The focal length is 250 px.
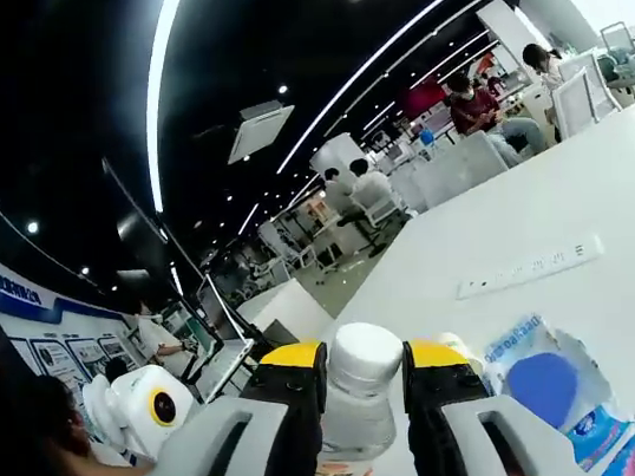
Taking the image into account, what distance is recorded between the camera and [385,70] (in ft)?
12.99

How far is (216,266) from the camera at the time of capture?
5190 millimetres

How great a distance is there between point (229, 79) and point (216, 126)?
78.1cm

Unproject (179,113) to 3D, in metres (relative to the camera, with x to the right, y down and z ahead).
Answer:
(-1.624, -1.347, 2.264)

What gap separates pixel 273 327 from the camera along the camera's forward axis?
2.01 metres

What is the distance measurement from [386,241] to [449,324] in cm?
314.6

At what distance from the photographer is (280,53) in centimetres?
236.6

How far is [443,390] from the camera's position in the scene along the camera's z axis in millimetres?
62

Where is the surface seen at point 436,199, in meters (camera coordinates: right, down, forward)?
(0.625, -0.208, 1.207)

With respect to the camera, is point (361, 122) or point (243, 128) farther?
point (361, 122)

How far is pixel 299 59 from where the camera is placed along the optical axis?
2.65 meters

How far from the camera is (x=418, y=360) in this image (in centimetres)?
8.3

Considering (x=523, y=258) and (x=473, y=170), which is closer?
(x=523, y=258)

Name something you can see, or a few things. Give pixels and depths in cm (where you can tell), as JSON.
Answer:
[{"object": "blue-and-white plastic packet", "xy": [550, 392]}, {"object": "white power strip", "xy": [530, 268], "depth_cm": 32.0}]

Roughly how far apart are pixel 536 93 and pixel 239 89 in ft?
11.10

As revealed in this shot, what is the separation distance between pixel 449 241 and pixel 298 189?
4816 mm

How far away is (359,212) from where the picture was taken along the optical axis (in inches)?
133.68

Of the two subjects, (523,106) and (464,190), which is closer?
(464,190)
